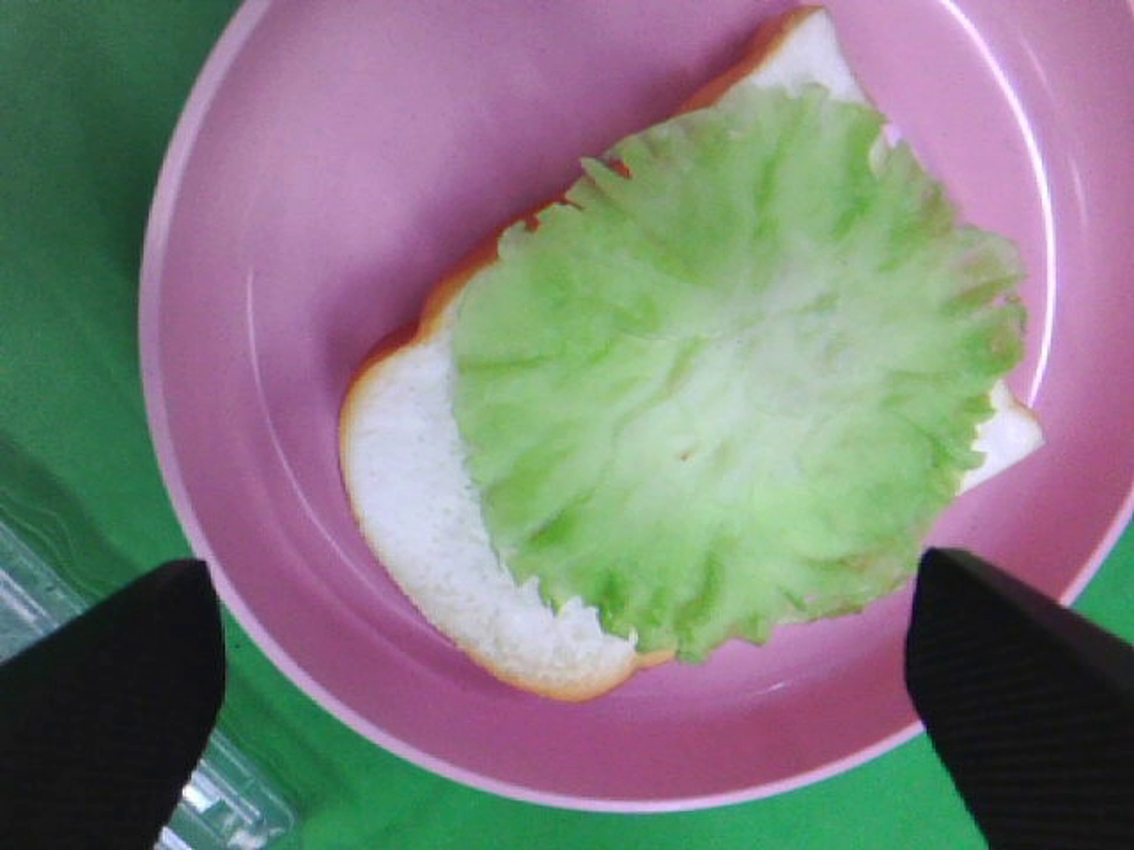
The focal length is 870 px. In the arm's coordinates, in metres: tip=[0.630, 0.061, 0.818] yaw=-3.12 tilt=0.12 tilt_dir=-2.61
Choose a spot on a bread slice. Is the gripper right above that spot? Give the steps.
Bread slice: at (415, 500)
Where the gripper would land: (527, 457)
Offset right in the picture: about -0.022 m
Offset up in the picture: about -0.009 m
Picture right, in the arm's axes = (cos(yaw), sin(yaw)) = (cos(-3.12), sin(-3.12)) = (-1.000, -0.022)
Picture up, in the arm's axes = (-sin(yaw), cos(yaw)) = (0.022, -1.000)
Move = offset right * picture right + offset up * picture up = -0.022 * (-1.000, -0.022) + (-0.009) * (0.022, -1.000) = (0.022, 0.009) m
Goal = tip + move = (0.630, 0.061) + (0.022, 0.009) = (0.652, 0.070) m
Length of the move = sqrt(0.022^2 + 0.009^2) = 0.024 m
Lined up (within 0.02 m)? 0.024 >= 0.02, so no
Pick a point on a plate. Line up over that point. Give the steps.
Plate: at (357, 140)
Where the gripper would land: (527, 457)
Offset right in the picture: about -0.032 m
Offset up in the picture: about 0.061 m
Picture right, in the arm's axes = (cos(yaw), sin(yaw)) = (cos(-3.12), sin(-3.12)) = (-1.000, -0.022)
Picture up, in the arm's axes = (-sin(yaw), cos(yaw)) = (0.022, -1.000)
Move = offset right * picture right + offset up * picture up = -0.032 * (-1.000, -0.022) + 0.061 * (0.022, -1.000) = (0.033, -0.060) m
Goal = tip + move = (0.630, 0.061) + (0.033, -0.060) = (0.663, 0.001) m
Length of the move = sqrt(0.033^2 + (-0.060)^2) = 0.068 m
Lined up before moving (within 0.02 m)? 0.068 >= 0.02, so no
